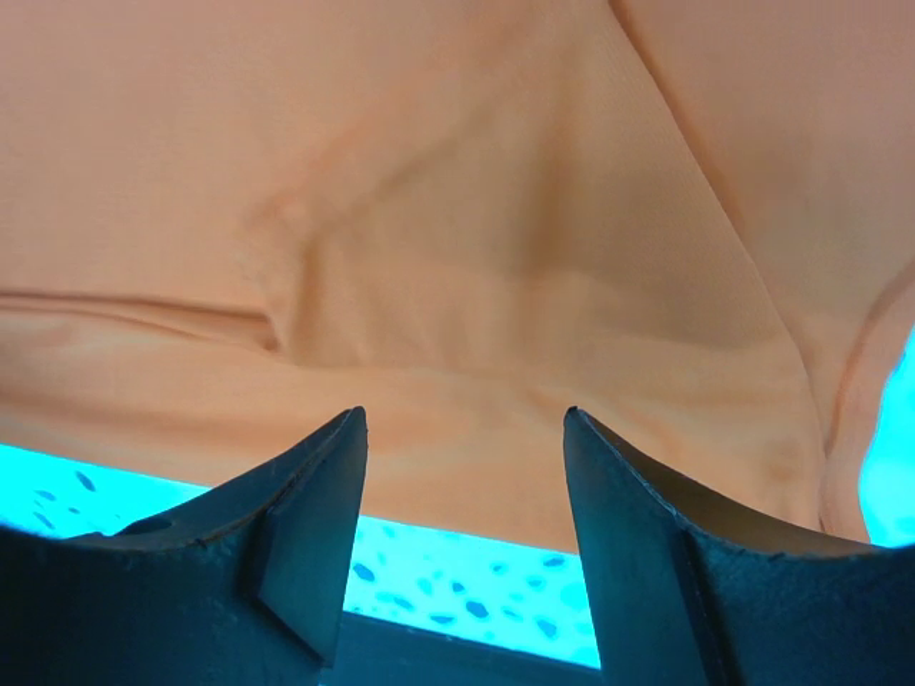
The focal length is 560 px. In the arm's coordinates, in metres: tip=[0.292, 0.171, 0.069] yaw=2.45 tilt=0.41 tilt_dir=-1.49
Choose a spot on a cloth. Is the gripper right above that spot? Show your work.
Cloth: pixel (459, 217)
Spot straight below the gripper: (516, 310)
Gap right in the picture ≈ -0.020 m
Gap up in the picture ≈ 0.032 m
Picture right, in the arm's axes = (cos(yaw), sin(yaw)) = (cos(2.45), sin(2.45)) = (-0.770, 0.638)
Picture up, in the arm's axes = (-sin(yaw), cos(yaw)) = (-0.638, -0.770)
Move = gap right · picture right + gap up · picture up = -0.020 · (-0.770, 0.638) + 0.032 · (-0.638, -0.770) = (-0.005, -0.037) m
Goal = tip + move = (0.292, 0.171) + (-0.005, -0.037) = (0.287, 0.134) m
Length of the move = √((-0.005)² + (-0.037)²) = 0.037 m
Lined up (within 0.02 m)? 0.037 ≥ 0.02, so no
